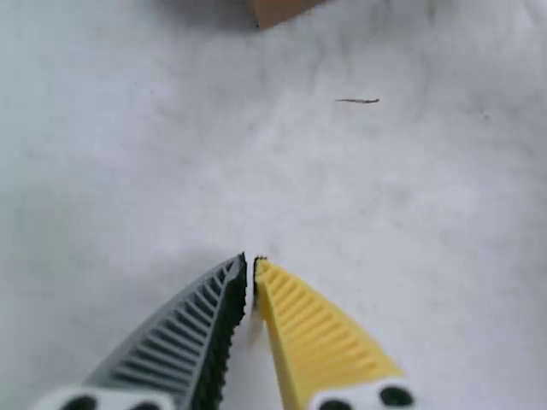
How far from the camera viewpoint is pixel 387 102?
145 millimetres

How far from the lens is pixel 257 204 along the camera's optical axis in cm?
14.4

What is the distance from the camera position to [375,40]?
0.495ft

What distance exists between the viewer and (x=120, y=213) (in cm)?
15.0

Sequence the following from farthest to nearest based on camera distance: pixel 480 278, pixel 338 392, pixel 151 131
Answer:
pixel 151 131, pixel 480 278, pixel 338 392

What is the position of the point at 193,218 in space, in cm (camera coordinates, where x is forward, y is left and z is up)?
(14.5, 3.1, -0.5)

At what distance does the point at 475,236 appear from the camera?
5.17 inches

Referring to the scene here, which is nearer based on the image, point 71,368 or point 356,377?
point 356,377

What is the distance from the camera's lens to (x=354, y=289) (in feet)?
0.43

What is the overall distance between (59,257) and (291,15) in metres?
0.13

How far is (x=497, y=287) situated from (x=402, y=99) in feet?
0.24

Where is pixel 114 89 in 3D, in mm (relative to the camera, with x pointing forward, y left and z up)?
(162, 67, 49)

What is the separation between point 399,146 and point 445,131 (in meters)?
0.02

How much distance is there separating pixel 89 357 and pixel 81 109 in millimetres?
98

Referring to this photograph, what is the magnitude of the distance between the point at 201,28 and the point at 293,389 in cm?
14.3

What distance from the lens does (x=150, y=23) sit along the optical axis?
0.545ft

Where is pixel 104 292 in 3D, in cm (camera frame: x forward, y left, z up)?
(14.4, 6.3, -3.2)

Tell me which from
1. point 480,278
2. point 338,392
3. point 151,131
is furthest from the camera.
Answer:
point 151,131

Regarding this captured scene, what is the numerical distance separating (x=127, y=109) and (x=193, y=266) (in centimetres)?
7.1

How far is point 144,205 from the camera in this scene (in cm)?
14.9

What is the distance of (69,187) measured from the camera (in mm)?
155

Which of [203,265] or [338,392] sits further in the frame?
[203,265]

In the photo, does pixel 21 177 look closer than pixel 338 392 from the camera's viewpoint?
No
